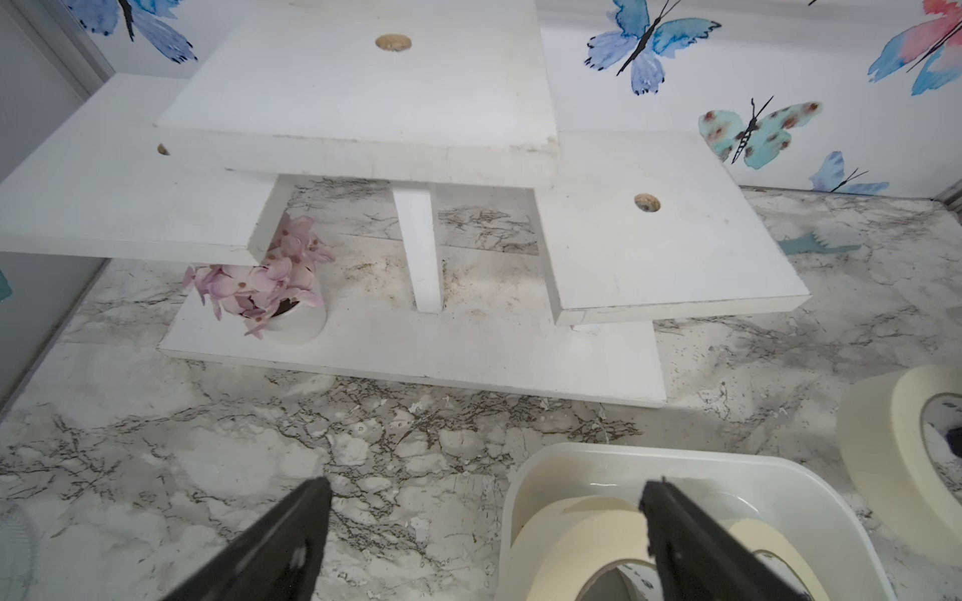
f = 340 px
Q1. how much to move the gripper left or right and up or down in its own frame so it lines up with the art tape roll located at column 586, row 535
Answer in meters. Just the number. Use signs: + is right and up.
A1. [0.049, -0.078]

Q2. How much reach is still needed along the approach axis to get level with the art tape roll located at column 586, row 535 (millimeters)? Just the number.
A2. 37

